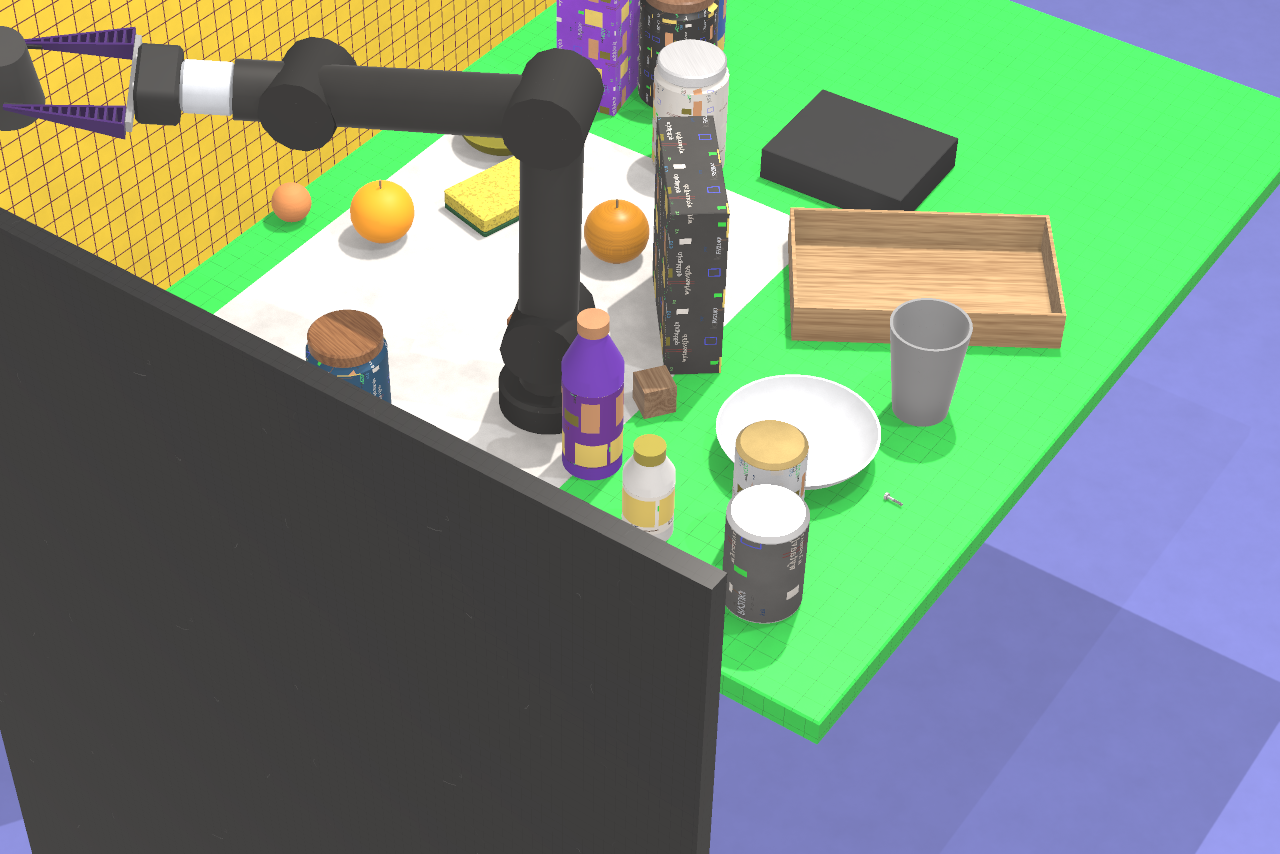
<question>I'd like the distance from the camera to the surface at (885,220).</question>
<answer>8.1 feet</answer>
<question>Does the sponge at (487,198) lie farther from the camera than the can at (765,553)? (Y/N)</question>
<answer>Y</answer>
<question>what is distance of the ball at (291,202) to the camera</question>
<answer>8.1 feet</answer>
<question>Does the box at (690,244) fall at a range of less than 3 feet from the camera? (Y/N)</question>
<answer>N</answer>
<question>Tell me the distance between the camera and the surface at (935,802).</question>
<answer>10.1 feet</answer>
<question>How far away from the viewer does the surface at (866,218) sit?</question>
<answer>8.1 feet</answer>
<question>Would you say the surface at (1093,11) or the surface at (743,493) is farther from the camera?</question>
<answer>The surface at (1093,11)</answer>
